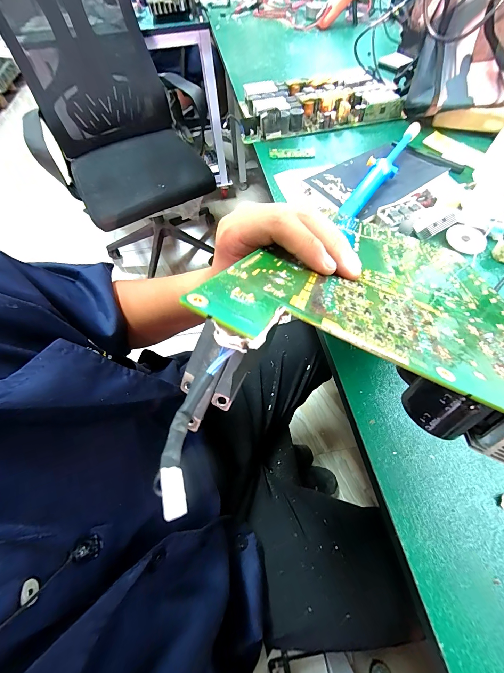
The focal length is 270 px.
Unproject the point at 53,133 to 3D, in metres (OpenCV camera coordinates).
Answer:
(-0.826, -0.843, 1.122)

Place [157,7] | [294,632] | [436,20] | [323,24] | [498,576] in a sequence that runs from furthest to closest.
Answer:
[157,7], [323,24], [436,20], [294,632], [498,576]

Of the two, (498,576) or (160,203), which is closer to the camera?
(498,576)

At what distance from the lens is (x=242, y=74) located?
2.595ft

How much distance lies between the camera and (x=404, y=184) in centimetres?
45.8

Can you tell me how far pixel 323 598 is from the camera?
0.364m

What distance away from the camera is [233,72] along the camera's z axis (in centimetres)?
77.4

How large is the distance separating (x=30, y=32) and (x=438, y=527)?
2006 millimetres

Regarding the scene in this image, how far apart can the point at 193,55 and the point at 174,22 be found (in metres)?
0.623

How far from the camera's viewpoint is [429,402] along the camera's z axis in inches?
4.91

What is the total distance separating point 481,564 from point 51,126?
66.36 inches

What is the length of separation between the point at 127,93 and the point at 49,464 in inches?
59.25

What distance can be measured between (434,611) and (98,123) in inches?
65.71

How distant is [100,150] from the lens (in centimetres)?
121.8

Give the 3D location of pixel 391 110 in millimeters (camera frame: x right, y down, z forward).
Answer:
(306, -494, 591)

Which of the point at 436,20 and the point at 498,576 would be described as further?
the point at 436,20

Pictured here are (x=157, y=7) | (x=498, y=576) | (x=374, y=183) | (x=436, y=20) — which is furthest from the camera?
(x=157, y=7)

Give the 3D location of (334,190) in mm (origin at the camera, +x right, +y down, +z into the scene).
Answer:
(141, -250, 463)

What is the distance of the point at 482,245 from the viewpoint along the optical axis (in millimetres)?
392

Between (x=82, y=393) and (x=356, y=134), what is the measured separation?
28.43 inches

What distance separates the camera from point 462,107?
1.753ft

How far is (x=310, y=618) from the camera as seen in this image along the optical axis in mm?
352

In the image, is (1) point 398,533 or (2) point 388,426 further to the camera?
(2) point 388,426
